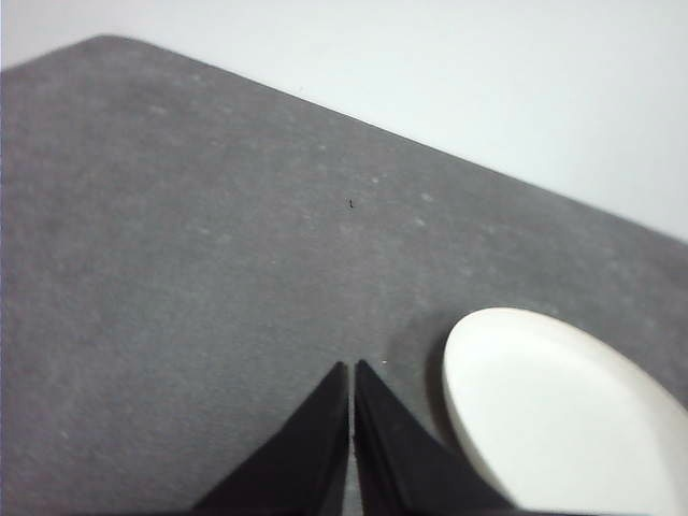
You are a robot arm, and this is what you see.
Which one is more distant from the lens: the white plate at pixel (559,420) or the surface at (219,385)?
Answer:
white plate at pixel (559,420)
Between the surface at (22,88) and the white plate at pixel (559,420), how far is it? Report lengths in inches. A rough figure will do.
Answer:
20
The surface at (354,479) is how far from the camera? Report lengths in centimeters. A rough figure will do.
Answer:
24
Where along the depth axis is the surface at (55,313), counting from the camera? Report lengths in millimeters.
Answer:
251
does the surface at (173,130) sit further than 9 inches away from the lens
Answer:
Yep
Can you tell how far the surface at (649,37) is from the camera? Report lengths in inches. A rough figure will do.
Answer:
25
